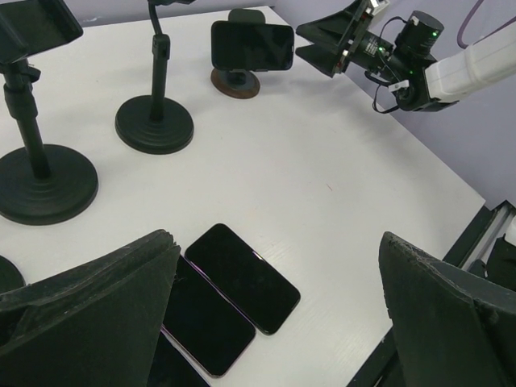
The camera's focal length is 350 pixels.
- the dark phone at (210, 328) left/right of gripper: left
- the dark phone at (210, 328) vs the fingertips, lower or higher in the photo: lower
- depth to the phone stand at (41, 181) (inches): 15.8
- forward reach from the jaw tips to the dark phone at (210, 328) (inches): 1.9
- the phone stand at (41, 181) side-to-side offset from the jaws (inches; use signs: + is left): 11.1
